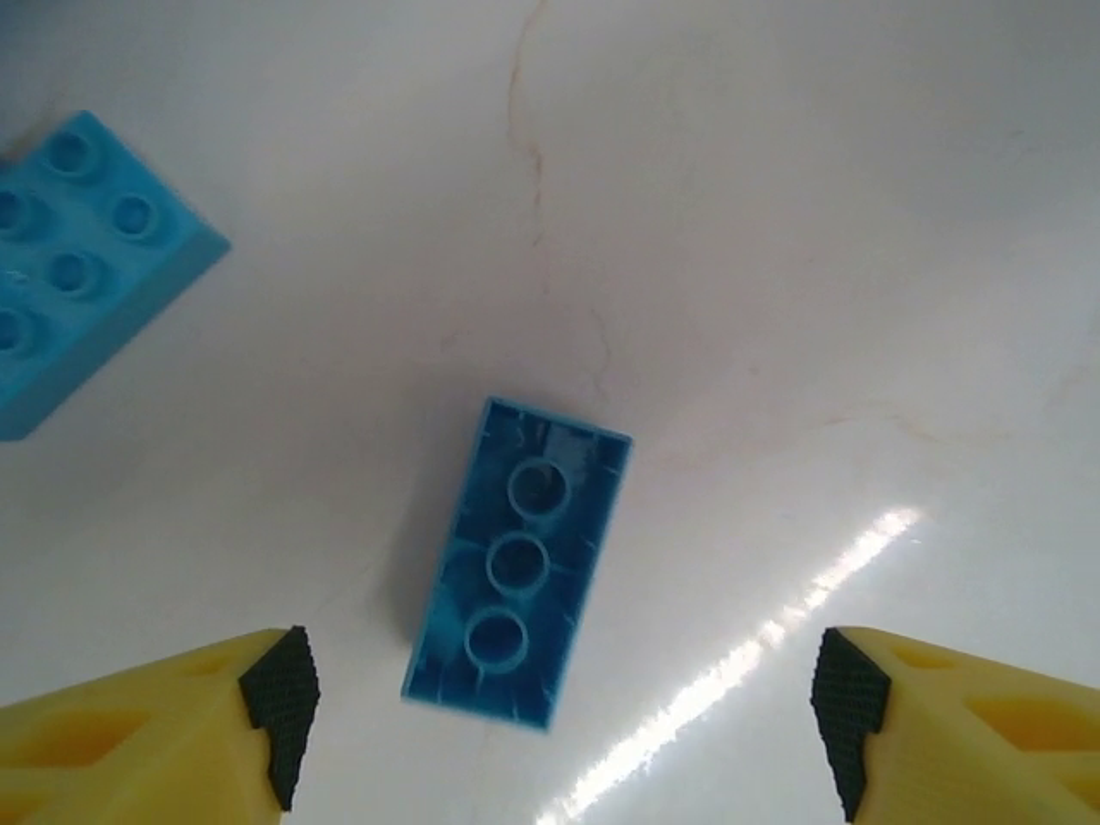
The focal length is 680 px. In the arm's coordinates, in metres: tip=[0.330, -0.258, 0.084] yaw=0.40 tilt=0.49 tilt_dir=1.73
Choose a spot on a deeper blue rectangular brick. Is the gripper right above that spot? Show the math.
Deeper blue rectangular brick: at (516, 559)
Going straight down, the gripper lands at: (532, 587)
Gap right in the picture ≈ -0.003 m
Gap up in the picture ≈ 0.006 m
Picture right, in the arm's axes = (cos(yaw), sin(yaw)) = (cos(0.40), sin(0.40)) = (0.921, 0.389)
Picture up, in the arm's axes = (-sin(yaw), cos(yaw)) = (-0.389, 0.921)
Move = gap right * picture right + gap up * picture up = -0.003 * (0.921, 0.389) + 0.006 * (-0.389, 0.921) = (-0.005, 0.004) m
Target = tip + move = (0.330, -0.258) + (-0.005, 0.004) = (0.325, -0.254) m
Length of the move = sqrt((-0.005)^2 + 0.004^2) = 0.006 m
Lined up (within 0.02 m)? 0.006 < 0.02, so yes
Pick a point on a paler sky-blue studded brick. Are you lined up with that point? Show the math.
Paler sky-blue studded brick: at (78, 258)
Going straight down, the gripper lands at: (532, 587)
Gap right in the picture ≈ -0.089 m
Gap up in the picture ≈ 0.067 m
Picture right, in the arm's axes = (cos(yaw), sin(yaw)) = (cos(0.40), sin(0.40)) = (0.921, 0.389)
Picture up, in the arm's axes = (-sin(yaw), cos(yaw)) = (-0.389, 0.921)
Move = gap right * picture right + gap up * picture up = -0.089 * (0.921, 0.389) + 0.067 * (-0.389, 0.921) = (-0.108, 0.027) m
Target = tip + move = (0.330, -0.258) + (-0.108, 0.027) = (0.222, -0.231) m
Length of the move = sqrt((-0.108)^2 + 0.027^2) = 0.111 m
Lined up (within 0.02 m)? 0.111 >= 0.02, so no
